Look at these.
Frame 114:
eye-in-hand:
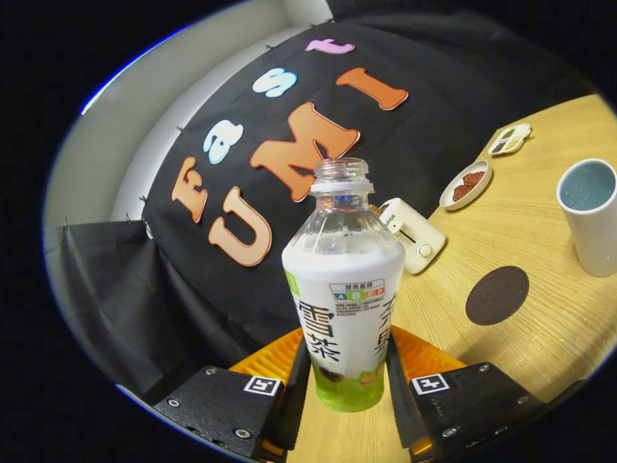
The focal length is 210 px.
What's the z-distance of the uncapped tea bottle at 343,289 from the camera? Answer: around 7.7 cm
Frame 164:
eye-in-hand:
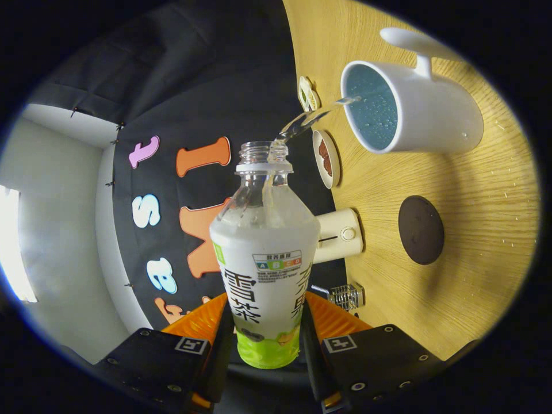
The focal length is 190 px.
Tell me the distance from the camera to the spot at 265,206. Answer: around 8.4 cm
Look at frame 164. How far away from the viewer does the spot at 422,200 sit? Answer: around 17.8 cm
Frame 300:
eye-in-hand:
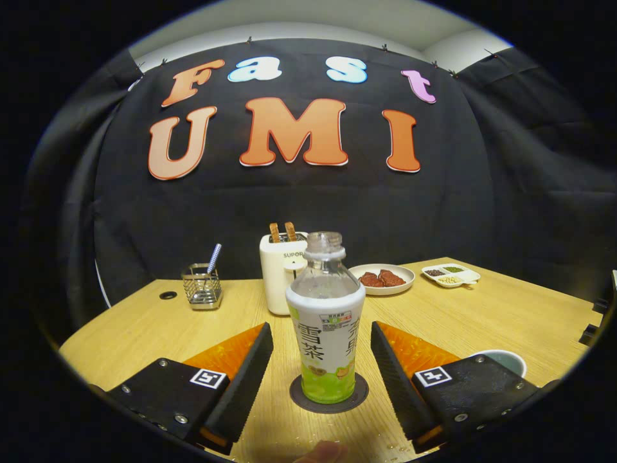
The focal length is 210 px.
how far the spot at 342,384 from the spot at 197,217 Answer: around 63.1 cm
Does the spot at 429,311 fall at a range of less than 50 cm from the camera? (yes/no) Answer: yes
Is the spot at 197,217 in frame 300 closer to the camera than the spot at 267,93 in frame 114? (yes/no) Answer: yes
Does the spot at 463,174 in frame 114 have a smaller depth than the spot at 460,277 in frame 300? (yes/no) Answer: no
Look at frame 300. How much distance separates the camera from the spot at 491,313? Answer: around 27.6 cm
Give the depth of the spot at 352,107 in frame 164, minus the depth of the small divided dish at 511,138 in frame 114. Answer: -21.8 cm
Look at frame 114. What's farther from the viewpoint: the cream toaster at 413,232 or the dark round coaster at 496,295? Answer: the cream toaster
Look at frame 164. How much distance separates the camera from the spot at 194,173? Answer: around 80.4 cm
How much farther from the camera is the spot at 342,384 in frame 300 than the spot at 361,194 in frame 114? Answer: 4.9 cm
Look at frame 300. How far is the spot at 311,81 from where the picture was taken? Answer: around 60.6 cm
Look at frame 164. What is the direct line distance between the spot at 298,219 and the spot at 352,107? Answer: around 13.0 cm
